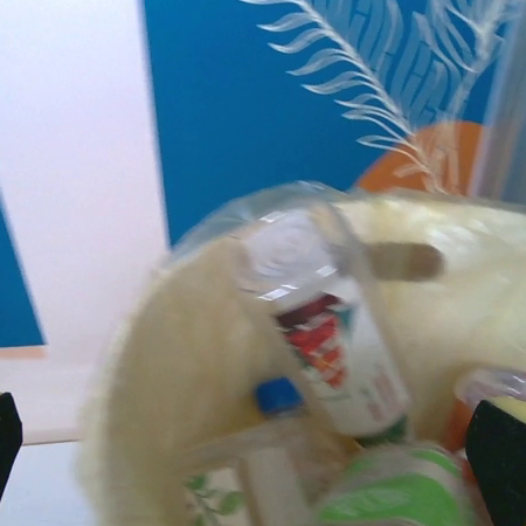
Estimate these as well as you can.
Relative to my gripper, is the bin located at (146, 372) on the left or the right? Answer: left
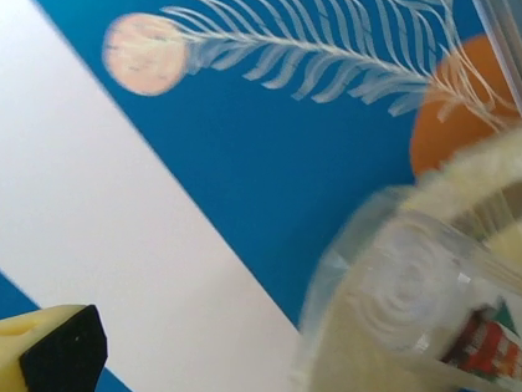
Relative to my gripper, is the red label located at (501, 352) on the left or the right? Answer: right
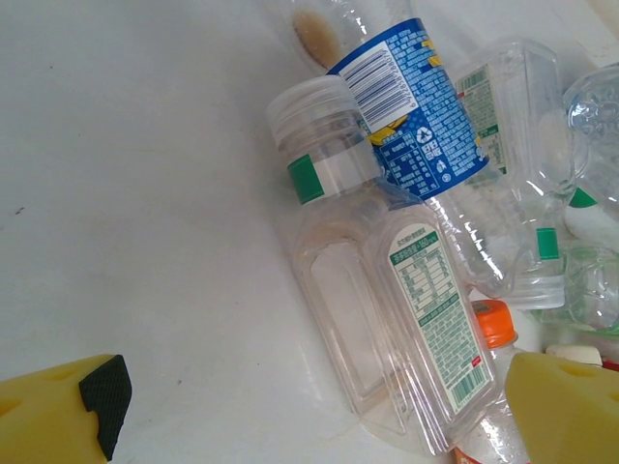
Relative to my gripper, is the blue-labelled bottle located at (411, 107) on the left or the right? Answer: right
